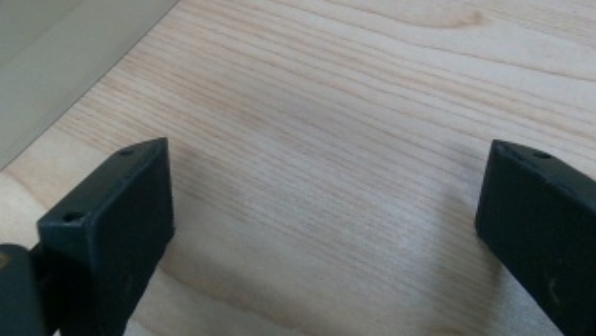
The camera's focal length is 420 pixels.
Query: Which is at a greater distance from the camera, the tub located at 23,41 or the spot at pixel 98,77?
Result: spot at pixel 98,77
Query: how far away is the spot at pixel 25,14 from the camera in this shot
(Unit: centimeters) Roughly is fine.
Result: 9
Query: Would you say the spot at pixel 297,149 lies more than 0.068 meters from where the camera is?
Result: Yes
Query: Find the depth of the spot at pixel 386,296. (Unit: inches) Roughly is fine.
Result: 4
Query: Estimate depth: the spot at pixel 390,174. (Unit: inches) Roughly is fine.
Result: 4
